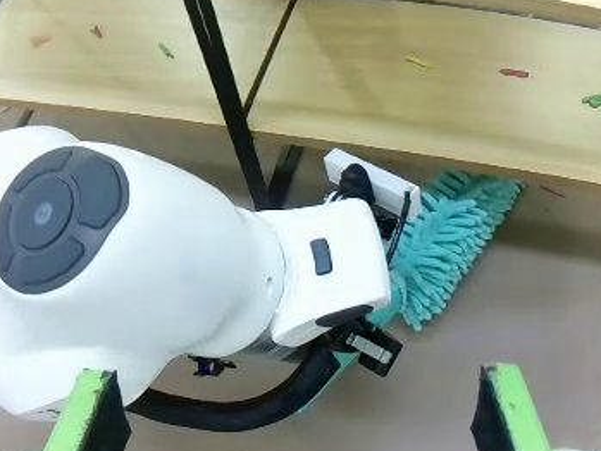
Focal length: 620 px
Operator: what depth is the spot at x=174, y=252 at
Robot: Somewhere near 264 mm.
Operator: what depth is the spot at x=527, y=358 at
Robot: Somewhere near 583 mm.
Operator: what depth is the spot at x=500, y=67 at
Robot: Somewhere near 559 mm.
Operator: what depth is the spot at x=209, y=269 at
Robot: Somewhere near 282 mm.
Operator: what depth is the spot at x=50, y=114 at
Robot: Somewhere near 834 mm.
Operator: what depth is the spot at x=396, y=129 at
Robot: Somewhere near 538 mm.
